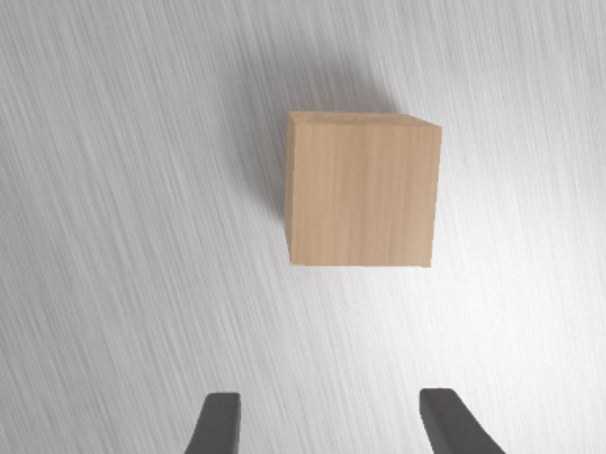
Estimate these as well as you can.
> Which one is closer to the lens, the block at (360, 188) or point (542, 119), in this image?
the block at (360, 188)
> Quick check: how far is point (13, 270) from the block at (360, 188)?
15.0 centimetres
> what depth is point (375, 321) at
26.8 centimetres
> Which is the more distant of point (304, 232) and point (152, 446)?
point (152, 446)
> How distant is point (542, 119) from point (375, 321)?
10.9 centimetres
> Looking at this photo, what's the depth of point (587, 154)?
25.5 centimetres
